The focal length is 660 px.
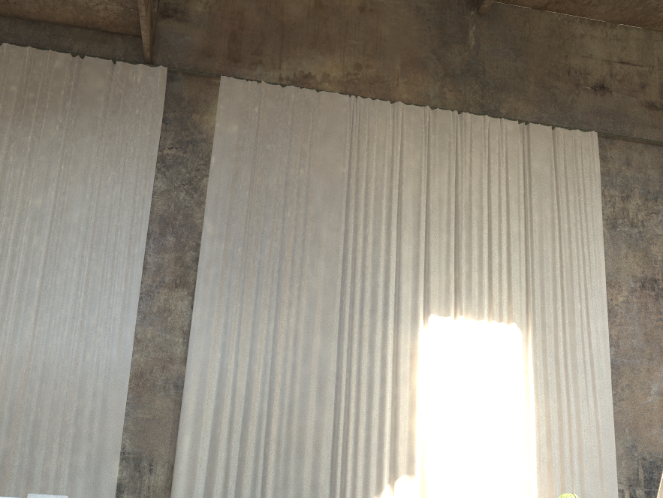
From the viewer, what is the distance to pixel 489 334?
39.6ft

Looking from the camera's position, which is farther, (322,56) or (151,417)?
(322,56)

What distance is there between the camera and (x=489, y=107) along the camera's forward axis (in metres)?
13.9

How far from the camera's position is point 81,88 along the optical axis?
1213 centimetres

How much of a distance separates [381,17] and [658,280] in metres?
7.67

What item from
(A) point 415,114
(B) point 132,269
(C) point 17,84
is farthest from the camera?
(A) point 415,114

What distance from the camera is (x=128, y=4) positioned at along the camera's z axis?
12.1 metres

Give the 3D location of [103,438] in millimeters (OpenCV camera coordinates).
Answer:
(-3608, 2987, 10091)

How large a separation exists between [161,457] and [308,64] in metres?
7.95

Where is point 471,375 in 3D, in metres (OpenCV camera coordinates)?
(2.50, 2.26, 11.67)

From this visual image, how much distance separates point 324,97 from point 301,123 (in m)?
0.75

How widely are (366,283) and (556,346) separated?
3.74m

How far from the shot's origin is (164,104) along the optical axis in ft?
40.5

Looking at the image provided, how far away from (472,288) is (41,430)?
7.79 m

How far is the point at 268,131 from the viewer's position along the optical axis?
12567mm

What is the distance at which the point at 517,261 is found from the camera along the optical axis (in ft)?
41.6

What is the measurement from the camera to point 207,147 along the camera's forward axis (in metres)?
12.4

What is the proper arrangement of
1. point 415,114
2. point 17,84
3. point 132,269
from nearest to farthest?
point 132,269
point 17,84
point 415,114

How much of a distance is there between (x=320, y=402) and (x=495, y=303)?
3.80 metres

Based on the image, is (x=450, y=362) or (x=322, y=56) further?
(x=322, y=56)

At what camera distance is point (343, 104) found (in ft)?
42.9

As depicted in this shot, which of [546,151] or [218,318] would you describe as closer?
[218,318]

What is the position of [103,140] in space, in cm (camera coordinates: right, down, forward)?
(-402, -190, 1182)
